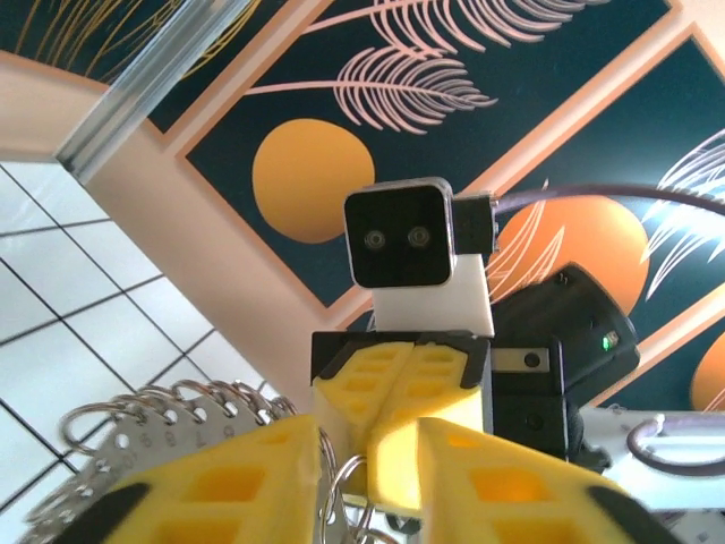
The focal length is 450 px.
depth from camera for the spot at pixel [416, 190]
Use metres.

0.174 metres

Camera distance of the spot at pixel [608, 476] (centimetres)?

26.9 centimetres

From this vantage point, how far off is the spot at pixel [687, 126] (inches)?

23.5 inches

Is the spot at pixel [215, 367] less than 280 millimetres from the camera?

no

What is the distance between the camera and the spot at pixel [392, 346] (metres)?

0.159 metres

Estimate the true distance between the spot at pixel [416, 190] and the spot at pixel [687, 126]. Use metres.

0.619 metres

